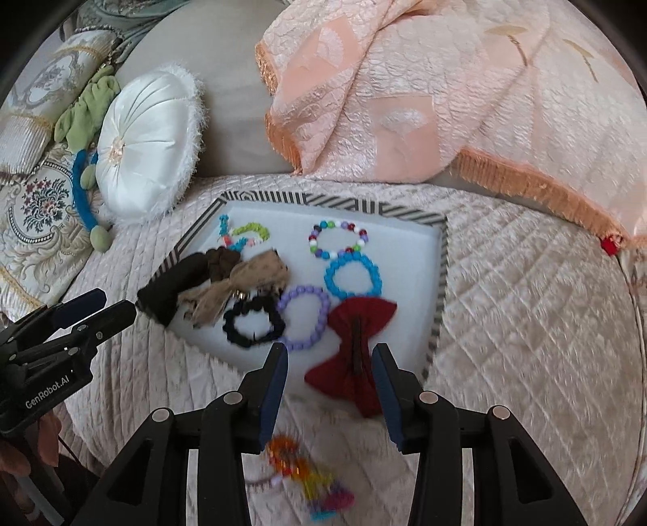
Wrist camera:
What's the camera's distance to the spot at [415, 418]? Reply in plain English.
=> I'd estimate 7.2cm.
Depth of the spot at [362, 209] from the viewer? Reply in plain English.
=> Roughly 29.5cm from the viewpoint.
What distance is the spot at [326, 156] from the camera at? Reply in plain English.
=> Depth: 37.8cm.
From the camera, how far is the spot at [323, 242]? Reply in plain English.
=> It's about 30.2cm away.
Guess how far the spot at [169, 237] is from the lens. Reply in plain English.
=> The spot at [169, 237] sits about 38.3cm away.
The spot at [154, 185] — depth? Reply in plain English.
=> Somewhere near 37.0cm.
Need depth of the spot at [348, 389] from the camera. Reply in plain English.
=> The spot at [348, 389] sits about 18.6cm away.
